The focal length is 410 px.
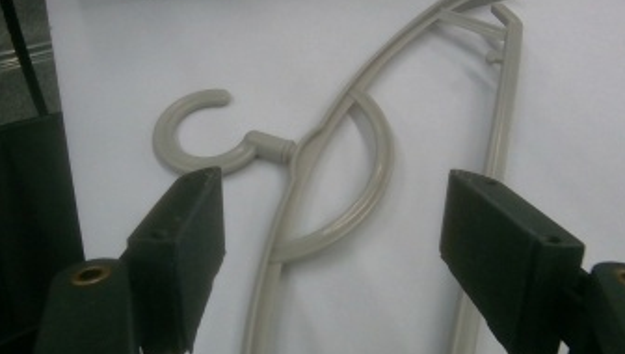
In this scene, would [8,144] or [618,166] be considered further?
[8,144]

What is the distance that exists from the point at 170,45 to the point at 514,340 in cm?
26.7

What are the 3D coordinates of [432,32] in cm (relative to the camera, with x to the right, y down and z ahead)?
(8.8, -10.6, 29.7)

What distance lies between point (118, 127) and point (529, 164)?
9.36 inches

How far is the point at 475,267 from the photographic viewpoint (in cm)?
8.9

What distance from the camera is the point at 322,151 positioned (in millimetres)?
230

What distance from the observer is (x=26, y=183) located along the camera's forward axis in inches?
10.94

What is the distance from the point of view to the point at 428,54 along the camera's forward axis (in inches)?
11.14

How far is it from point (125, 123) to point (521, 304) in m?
0.222

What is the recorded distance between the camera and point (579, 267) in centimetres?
7.1

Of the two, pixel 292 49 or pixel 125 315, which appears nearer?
pixel 125 315

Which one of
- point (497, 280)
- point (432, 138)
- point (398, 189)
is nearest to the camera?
point (497, 280)

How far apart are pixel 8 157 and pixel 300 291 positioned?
26.2 cm

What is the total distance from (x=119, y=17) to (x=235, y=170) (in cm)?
16.5

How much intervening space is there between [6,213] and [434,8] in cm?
32.7

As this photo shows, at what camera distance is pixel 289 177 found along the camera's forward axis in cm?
21.2

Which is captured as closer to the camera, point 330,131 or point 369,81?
point 330,131

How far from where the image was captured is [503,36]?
27.3cm

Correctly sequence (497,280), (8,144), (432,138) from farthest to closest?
(8,144) → (432,138) → (497,280)

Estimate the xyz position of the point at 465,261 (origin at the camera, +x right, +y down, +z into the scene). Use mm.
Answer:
(34, 19, 92)

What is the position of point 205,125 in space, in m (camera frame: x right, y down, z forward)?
(-0.063, -0.030, 0.235)

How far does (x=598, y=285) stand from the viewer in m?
0.066

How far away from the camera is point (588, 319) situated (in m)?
0.067
